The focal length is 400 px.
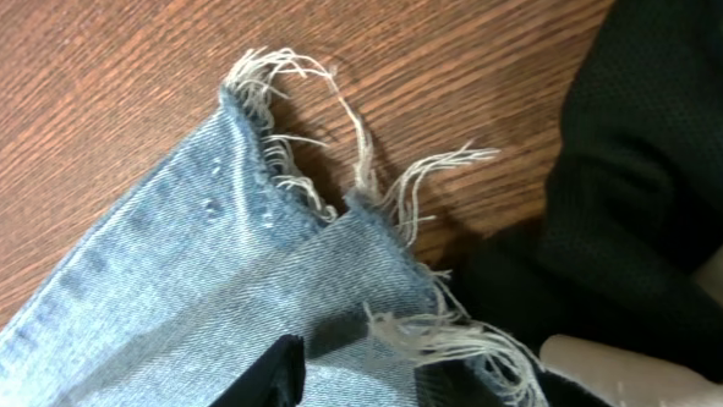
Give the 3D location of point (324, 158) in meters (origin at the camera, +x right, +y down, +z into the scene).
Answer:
(-0.009, -0.011, 0.100)

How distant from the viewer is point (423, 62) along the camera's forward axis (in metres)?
0.088

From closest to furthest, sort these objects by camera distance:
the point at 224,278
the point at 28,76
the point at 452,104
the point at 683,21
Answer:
1. the point at 683,21
2. the point at 452,104
3. the point at 224,278
4. the point at 28,76

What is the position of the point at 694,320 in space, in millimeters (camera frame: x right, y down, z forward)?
(48, 17, 56)

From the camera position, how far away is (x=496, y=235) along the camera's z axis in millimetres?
87

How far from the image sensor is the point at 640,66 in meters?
0.065

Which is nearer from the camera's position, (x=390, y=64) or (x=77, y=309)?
(x=390, y=64)

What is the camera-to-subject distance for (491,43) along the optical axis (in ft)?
0.271

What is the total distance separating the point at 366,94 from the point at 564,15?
0.142 feet

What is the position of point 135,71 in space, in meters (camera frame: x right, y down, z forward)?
(-0.067, -0.039, 0.116)

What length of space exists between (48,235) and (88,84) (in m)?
0.060

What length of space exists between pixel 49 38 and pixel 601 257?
0.164 m

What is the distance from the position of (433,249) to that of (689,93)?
0.180 ft

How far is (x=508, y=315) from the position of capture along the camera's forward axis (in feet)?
0.258

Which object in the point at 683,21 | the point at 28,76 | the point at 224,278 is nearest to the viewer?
the point at 683,21

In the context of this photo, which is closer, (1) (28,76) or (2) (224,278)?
(2) (224,278)

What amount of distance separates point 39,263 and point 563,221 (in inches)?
6.92

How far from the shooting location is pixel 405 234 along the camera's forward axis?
9.5cm

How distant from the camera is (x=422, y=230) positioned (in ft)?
0.309

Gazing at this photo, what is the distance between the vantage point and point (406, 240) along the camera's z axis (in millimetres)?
94

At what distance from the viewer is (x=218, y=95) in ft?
0.353

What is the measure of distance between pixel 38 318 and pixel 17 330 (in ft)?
0.052

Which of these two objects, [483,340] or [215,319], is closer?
[483,340]
